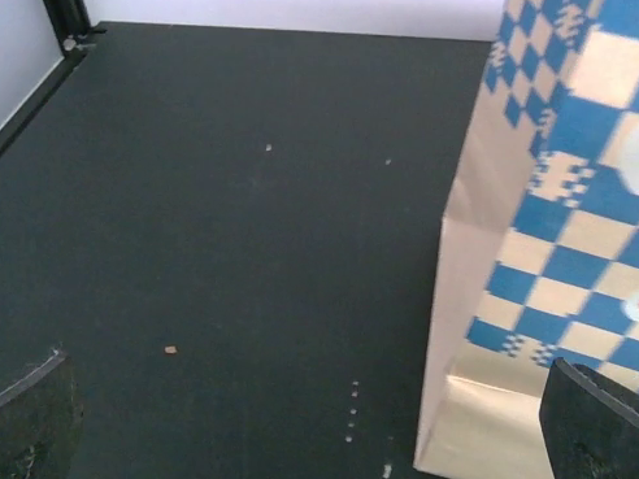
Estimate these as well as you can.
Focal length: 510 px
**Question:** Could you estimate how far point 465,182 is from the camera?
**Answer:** 26.9 centimetres

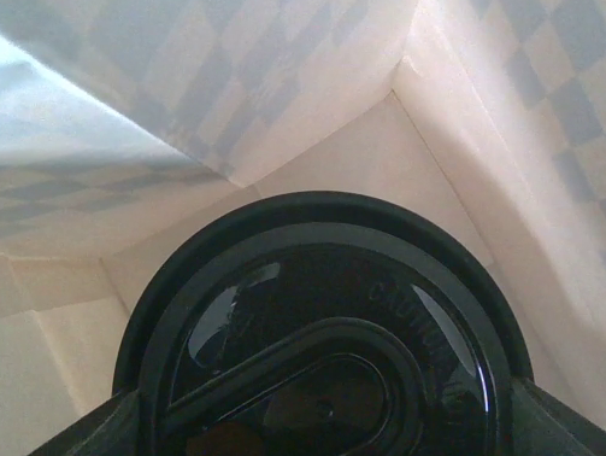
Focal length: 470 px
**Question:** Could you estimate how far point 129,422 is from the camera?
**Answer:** 8.5 centimetres

